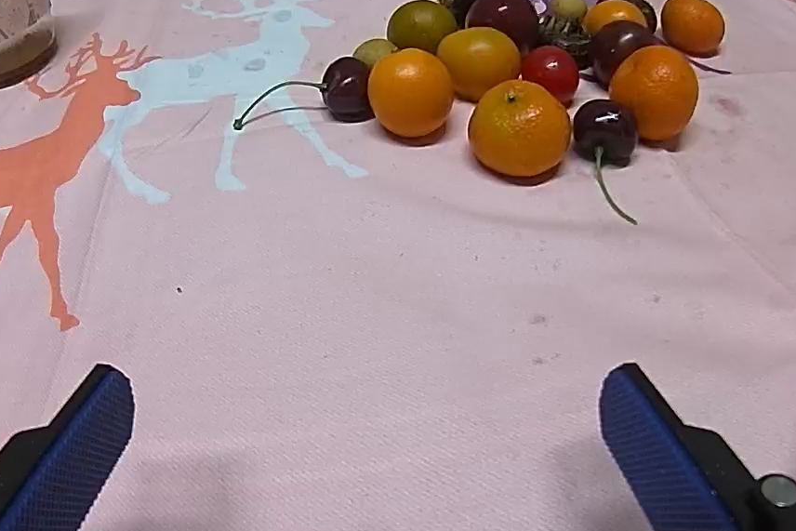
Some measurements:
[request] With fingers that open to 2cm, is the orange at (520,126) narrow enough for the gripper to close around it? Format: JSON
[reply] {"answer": false}
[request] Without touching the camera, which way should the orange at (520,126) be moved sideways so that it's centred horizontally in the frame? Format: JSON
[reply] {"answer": "left"}
